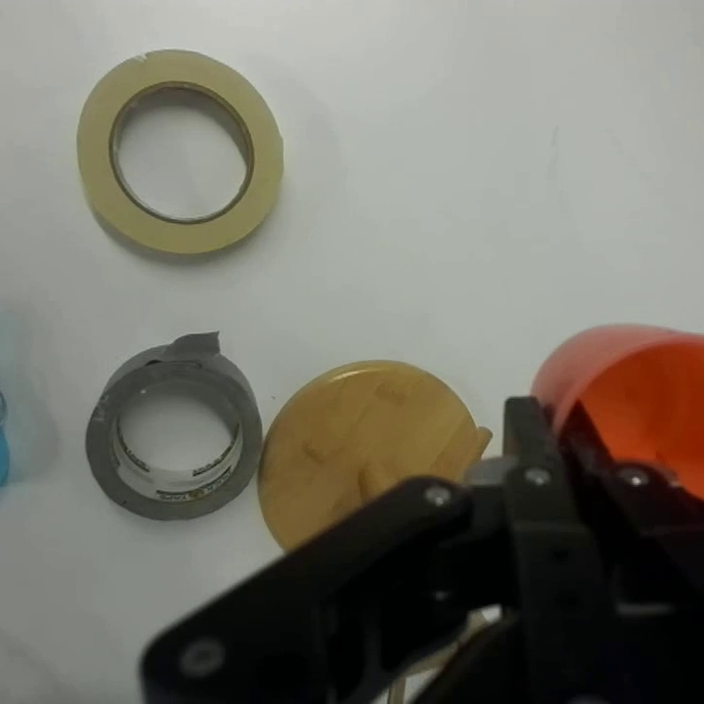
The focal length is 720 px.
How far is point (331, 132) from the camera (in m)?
0.465
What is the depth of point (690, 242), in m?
0.557
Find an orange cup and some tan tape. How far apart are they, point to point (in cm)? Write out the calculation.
Orange cup: pixel (684, 402), depth ≈ 18.9 cm
Tan tape: pixel (154, 71), depth ≈ 41.0 cm
Difference across the image ≈ 27.8 cm
Depth difference = 41.0 − 18.9 = 22.1 cm
Distance = √(difference across the image² + depth difference²) = √(27.8² + 22.1²) = 35.5 cm
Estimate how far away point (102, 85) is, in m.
0.403
